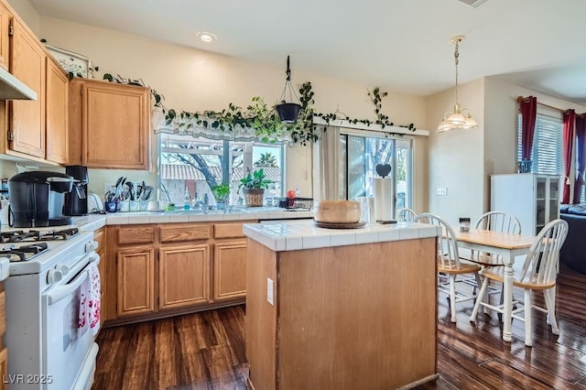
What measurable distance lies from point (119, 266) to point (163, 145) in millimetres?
1418

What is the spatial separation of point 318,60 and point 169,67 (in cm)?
175

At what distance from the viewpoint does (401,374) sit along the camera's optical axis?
169 centimetres

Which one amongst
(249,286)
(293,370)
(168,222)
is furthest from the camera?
(168,222)

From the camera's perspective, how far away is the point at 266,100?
3.82m

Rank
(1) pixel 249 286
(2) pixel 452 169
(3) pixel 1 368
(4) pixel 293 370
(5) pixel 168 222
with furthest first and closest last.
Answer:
(2) pixel 452 169
(5) pixel 168 222
(1) pixel 249 286
(4) pixel 293 370
(3) pixel 1 368

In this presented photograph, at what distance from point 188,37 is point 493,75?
159 inches

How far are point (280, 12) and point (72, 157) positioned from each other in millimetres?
2249

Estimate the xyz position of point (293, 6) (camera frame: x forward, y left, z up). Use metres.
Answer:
(2.59, 0.00, 1.64)

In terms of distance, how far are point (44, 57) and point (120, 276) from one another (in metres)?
1.75

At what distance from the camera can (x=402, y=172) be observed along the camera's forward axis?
197 inches

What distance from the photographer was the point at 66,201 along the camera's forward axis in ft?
7.92

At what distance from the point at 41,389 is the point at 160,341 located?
1.21m

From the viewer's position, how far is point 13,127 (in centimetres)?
181

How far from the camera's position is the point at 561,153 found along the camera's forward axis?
17.5 ft

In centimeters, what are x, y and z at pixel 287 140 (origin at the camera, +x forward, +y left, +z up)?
(386, 7, 71)

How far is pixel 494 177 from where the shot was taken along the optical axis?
4.21 meters

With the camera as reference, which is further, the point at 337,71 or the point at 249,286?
the point at 337,71

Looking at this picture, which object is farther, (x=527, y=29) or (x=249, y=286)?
(x=527, y=29)

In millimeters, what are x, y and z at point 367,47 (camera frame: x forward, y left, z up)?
(3338, -839, 1663)

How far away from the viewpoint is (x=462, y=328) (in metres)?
2.48

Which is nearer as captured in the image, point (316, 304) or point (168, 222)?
point (316, 304)

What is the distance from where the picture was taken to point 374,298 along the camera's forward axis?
160 cm
